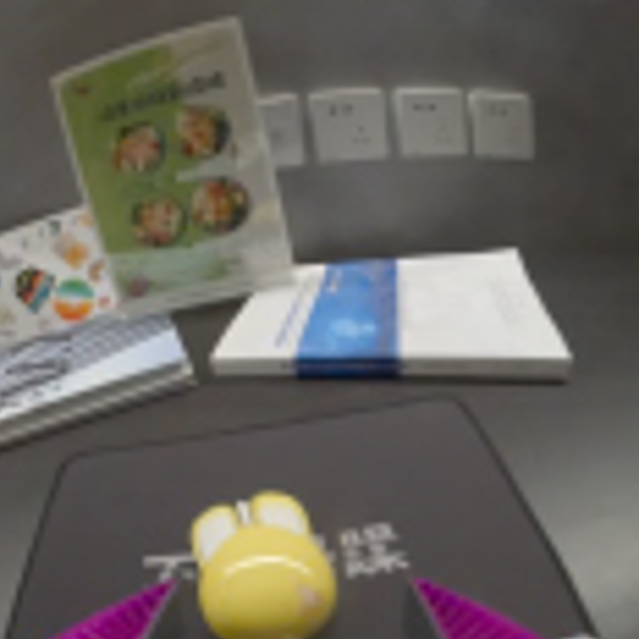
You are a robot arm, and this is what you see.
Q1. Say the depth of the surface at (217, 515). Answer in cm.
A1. 22.2 centimetres.

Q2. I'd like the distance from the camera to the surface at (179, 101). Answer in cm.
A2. 45.8 centimetres.

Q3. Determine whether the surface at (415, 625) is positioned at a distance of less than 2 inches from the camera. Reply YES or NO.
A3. NO.

